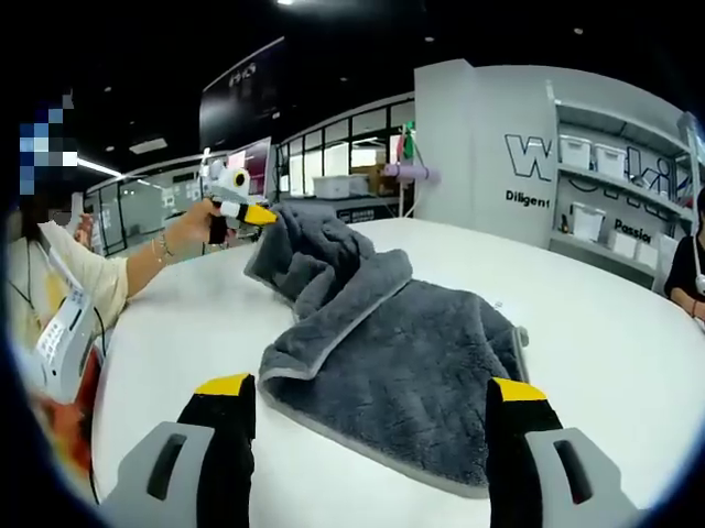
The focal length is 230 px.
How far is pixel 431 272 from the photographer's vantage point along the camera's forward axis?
0.480m

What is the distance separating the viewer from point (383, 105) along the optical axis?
3.387 meters

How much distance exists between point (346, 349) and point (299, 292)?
0.141 m

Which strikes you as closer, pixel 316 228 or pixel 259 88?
pixel 316 228

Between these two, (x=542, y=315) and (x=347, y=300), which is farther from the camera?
(x=542, y=315)

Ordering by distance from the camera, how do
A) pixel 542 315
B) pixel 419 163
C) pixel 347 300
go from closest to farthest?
pixel 347 300
pixel 542 315
pixel 419 163

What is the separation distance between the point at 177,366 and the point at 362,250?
0.995ft

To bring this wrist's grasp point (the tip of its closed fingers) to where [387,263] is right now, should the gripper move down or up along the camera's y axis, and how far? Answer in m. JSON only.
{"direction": "up", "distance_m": 0.070}

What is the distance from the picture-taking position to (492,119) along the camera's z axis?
72.13 inches

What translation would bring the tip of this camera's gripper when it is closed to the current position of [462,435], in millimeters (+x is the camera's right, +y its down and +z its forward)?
(65, 71, 13)

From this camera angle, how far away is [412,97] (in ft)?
9.690

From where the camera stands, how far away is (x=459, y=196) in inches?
93.98

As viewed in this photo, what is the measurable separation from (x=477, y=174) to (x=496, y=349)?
254.9 centimetres

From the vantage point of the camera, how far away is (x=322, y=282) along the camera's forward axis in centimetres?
32.2

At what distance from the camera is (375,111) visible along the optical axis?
3.583m

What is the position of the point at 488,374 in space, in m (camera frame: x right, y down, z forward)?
(0.120, 0.097, 0.190)

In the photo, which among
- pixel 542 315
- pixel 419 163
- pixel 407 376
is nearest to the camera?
pixel 407 376

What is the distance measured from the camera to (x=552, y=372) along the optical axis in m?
0.193

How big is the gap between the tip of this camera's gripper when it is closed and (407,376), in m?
0.093

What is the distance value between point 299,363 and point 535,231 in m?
2.570

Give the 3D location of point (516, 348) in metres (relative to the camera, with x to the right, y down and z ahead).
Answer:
(0.158, 0.077, 0.199)

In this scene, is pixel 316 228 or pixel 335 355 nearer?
pixel 335 355

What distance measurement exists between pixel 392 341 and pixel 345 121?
5.200 m

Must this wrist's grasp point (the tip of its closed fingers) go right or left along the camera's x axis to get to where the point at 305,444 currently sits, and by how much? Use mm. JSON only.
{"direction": "left", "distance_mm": 59}

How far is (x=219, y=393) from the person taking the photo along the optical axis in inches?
3.07

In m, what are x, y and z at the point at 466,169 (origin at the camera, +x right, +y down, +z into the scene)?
(1.127, -1.172, 2.244)

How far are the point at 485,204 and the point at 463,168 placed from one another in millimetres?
466
